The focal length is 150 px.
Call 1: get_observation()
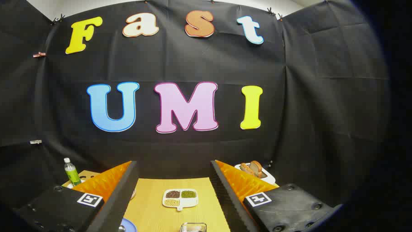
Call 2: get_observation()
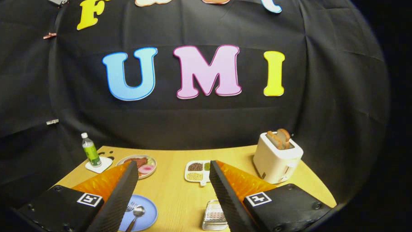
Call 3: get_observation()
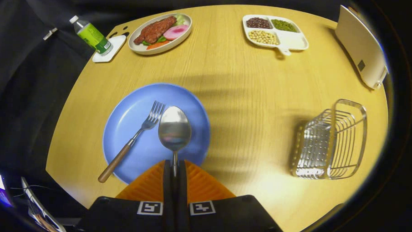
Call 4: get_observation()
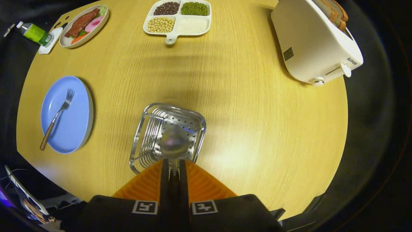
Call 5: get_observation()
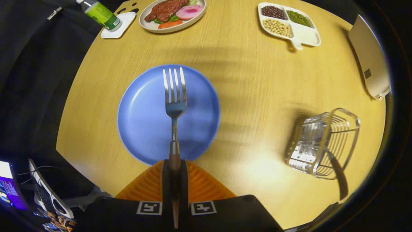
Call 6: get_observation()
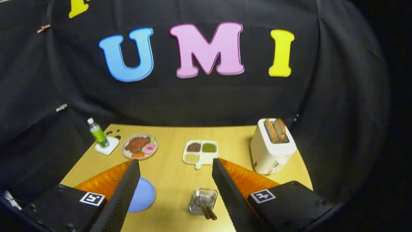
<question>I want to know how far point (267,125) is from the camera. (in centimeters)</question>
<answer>About 57.9 cm.</answer>
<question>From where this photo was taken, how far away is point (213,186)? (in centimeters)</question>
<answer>About 52.3 cm.</answer>
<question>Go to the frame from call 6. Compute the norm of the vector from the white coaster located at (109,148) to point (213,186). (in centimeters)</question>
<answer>About 58.6 cm.</answer>
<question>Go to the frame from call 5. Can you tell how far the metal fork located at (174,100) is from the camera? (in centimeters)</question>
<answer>About 16.4 cm.</answer>
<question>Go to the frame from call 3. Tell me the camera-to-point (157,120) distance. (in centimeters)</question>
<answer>About 25.6 cm.</answer>
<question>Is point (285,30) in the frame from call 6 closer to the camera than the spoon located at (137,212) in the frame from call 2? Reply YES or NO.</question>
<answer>NO.</answer>
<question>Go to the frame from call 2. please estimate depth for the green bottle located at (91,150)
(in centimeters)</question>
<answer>About 53.5 cm.</answer>
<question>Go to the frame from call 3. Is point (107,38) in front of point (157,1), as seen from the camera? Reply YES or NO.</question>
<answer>NO.</answer>
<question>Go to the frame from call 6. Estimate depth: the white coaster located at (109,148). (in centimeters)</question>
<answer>About 67.8 cm.</answer>
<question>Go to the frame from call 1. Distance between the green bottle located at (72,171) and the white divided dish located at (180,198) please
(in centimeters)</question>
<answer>About 54.7 cm.</answer>
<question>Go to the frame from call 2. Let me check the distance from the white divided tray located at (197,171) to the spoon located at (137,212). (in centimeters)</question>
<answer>About 32.3 cm.</answer>
